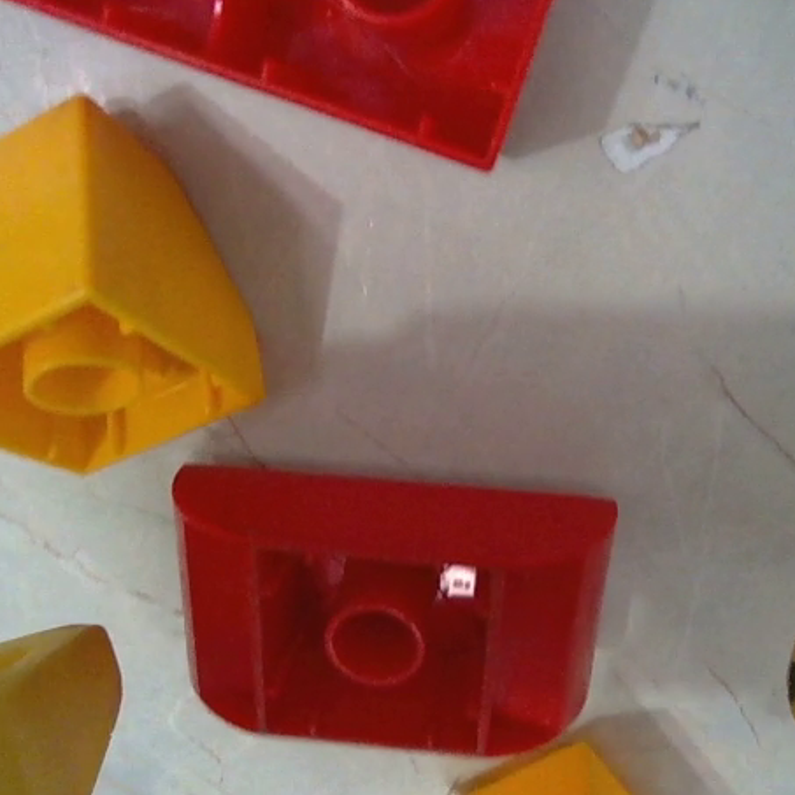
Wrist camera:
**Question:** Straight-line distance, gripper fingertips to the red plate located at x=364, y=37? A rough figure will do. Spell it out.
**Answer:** seventy-seven millimetres

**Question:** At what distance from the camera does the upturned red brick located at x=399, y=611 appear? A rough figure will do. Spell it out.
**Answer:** eighty-eight millimetres

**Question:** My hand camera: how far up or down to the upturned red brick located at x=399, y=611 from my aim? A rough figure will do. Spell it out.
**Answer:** up nine millimetres

